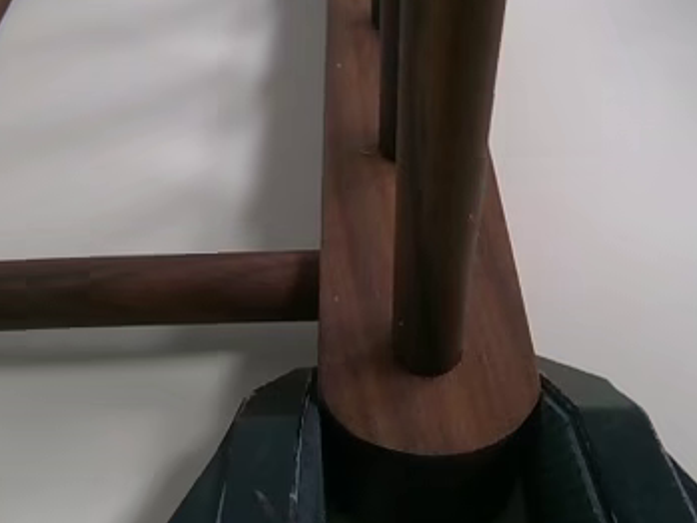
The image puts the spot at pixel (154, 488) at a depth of 97 mm.
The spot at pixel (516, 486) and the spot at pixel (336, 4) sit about 87 mm from each other.
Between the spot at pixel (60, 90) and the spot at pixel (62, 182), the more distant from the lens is the spot at pixel (60, 90).
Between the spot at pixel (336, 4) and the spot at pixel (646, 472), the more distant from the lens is the spot at pixel (336, 4).
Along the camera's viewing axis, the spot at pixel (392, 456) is 77 mm out.
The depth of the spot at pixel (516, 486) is 94 mm.
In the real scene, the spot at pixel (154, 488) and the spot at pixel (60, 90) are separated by 100 mm, point to point.
